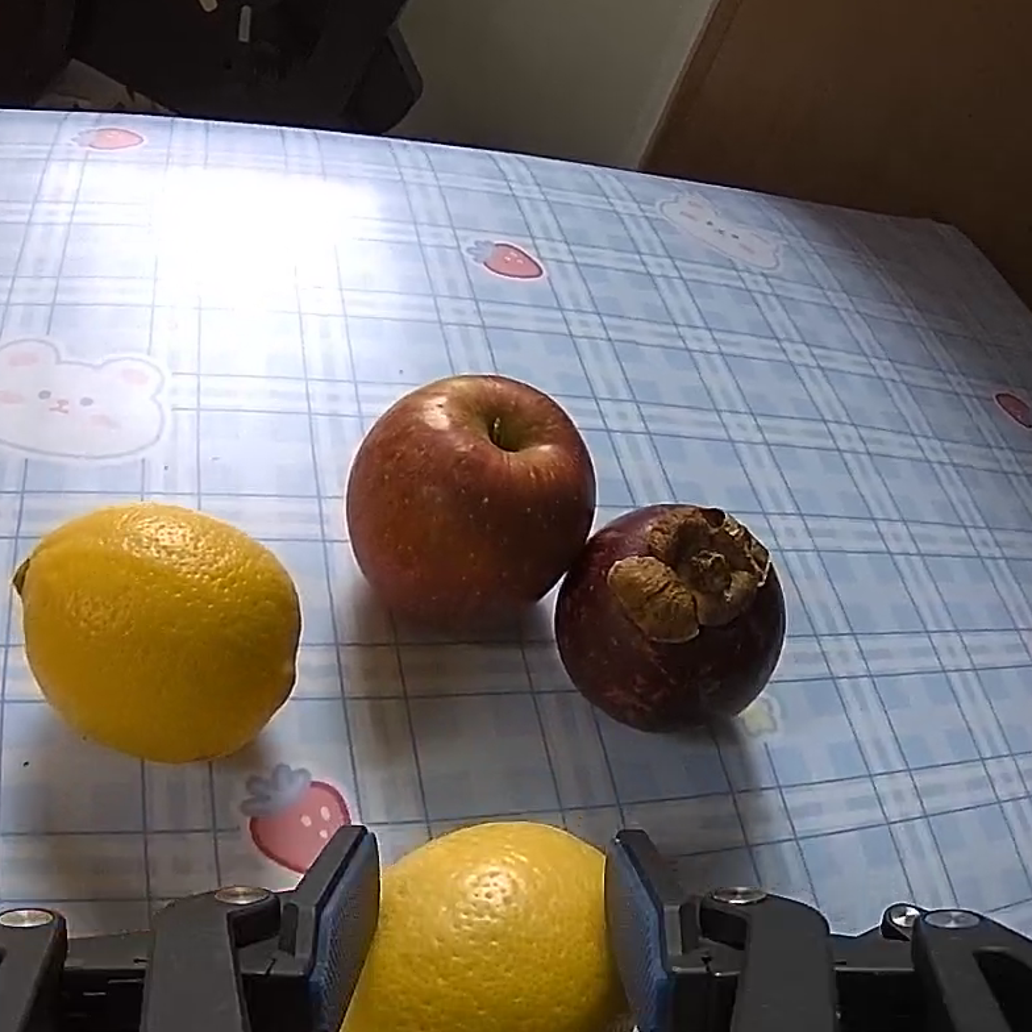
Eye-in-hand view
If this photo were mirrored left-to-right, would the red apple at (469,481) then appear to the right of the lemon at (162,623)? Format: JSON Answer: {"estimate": "no"}
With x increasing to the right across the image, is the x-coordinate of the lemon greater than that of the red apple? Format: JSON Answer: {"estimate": "no"}
